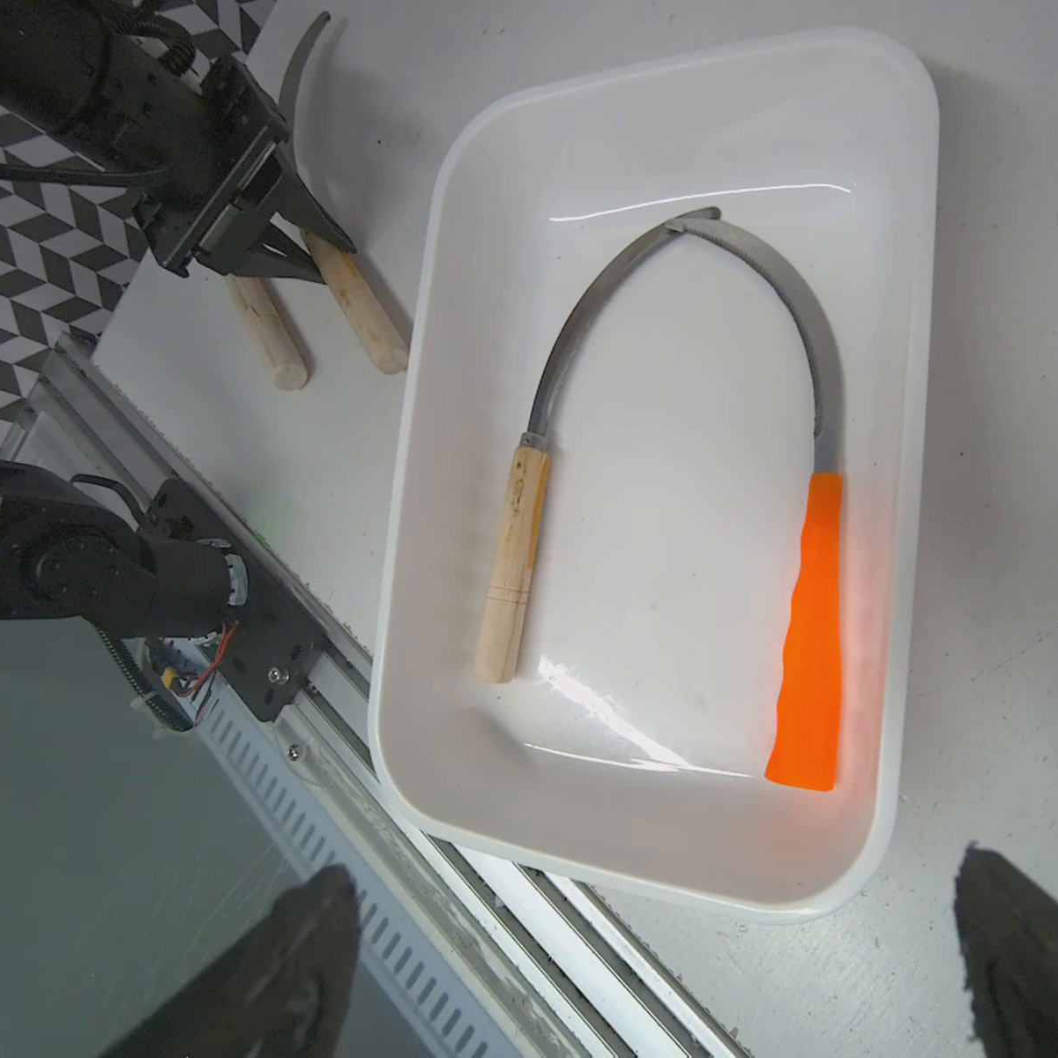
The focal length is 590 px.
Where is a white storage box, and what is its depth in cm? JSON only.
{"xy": [424, 366], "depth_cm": 30.7}
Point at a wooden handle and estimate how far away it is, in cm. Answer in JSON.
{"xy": [510, 569], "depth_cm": 32.8}
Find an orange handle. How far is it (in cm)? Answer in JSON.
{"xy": [808, 633], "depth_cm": 28.6}
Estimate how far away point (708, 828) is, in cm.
28.0
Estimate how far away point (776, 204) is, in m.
0.319
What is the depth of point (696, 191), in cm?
33.3
